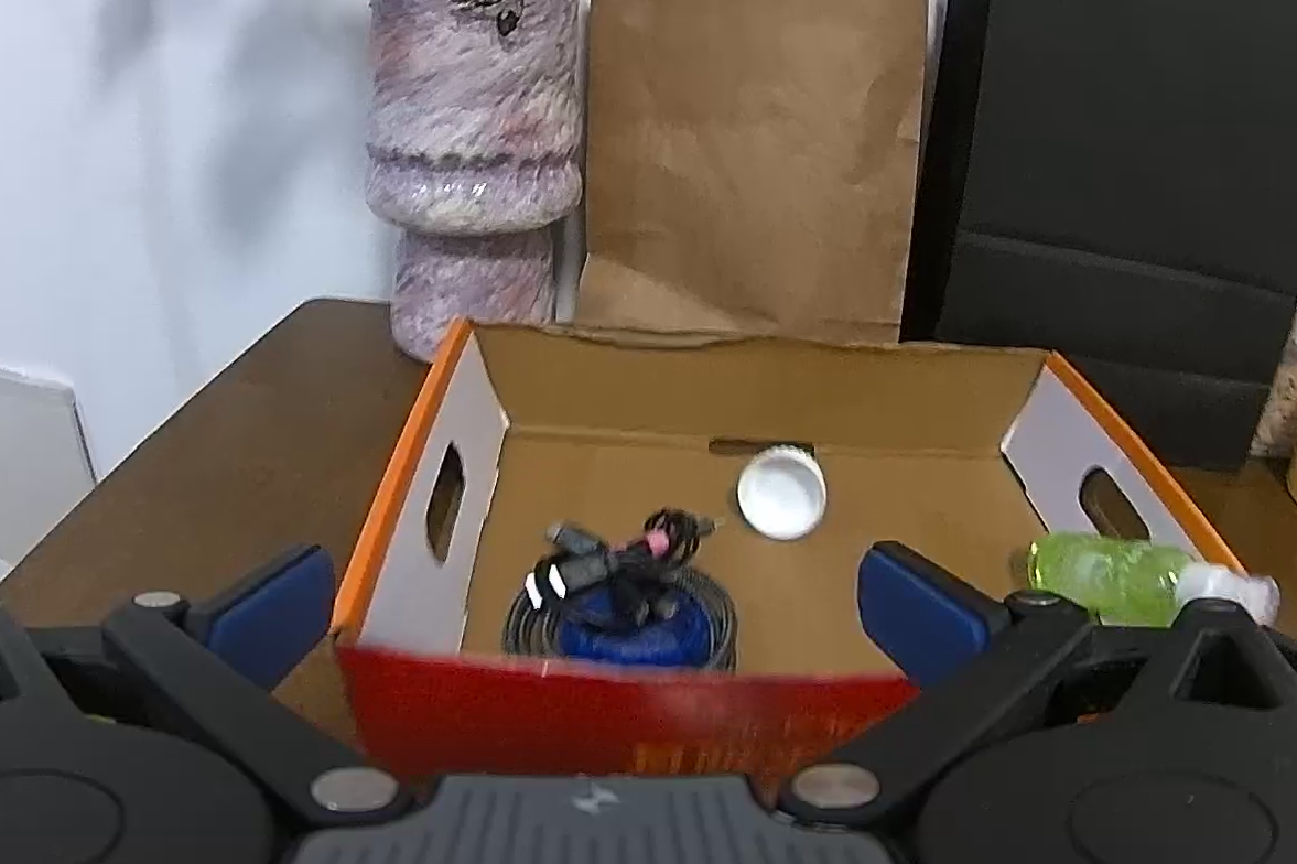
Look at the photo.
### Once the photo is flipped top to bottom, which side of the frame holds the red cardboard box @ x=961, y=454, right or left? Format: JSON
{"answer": "right"}

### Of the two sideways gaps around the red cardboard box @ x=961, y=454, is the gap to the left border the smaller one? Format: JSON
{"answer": "no"}

